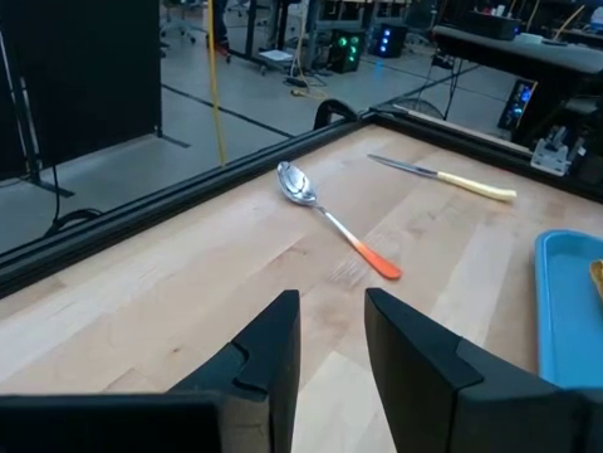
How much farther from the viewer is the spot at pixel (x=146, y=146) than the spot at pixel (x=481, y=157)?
1.739 m.
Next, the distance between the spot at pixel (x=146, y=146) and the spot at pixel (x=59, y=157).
0.509 m.
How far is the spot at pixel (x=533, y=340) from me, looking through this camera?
0.353 m.
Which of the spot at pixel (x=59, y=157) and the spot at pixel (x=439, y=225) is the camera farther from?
The spot at pixel (x=59, y=157).
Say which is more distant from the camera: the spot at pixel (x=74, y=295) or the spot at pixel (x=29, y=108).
The spot at pixel (x=29, y=108).
